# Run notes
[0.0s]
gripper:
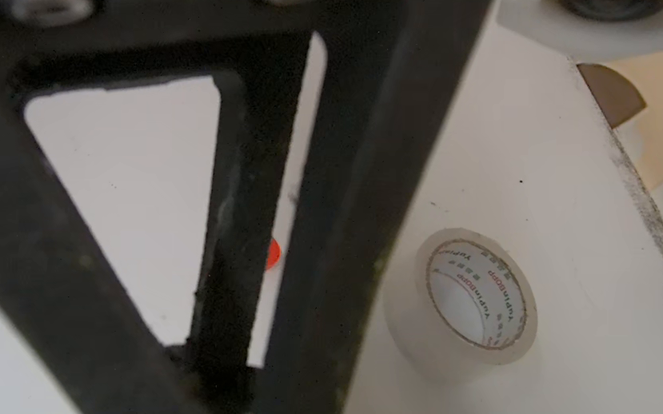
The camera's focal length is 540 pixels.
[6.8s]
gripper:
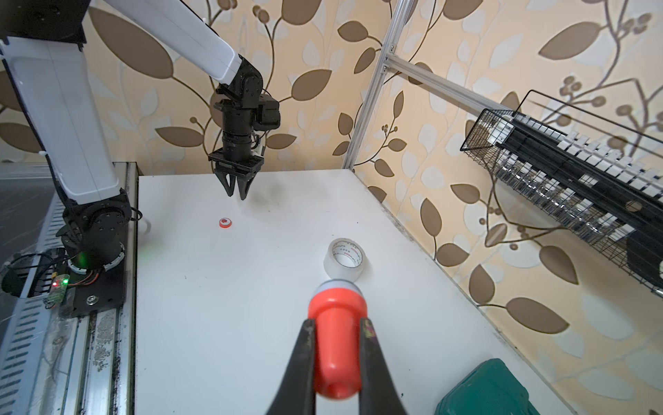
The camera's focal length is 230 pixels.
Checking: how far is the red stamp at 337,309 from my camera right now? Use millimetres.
roughly 91 millimetres
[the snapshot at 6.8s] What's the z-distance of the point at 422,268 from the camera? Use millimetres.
roughly 679 millimetres
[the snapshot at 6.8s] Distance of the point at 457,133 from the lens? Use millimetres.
roughly 655 millimetres
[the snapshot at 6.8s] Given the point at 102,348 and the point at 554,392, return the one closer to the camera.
the point at 102,348
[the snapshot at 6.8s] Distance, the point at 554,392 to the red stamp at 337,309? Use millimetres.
roughly 724 millimetres
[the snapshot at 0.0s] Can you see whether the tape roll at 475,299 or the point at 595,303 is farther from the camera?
the point at 595,303
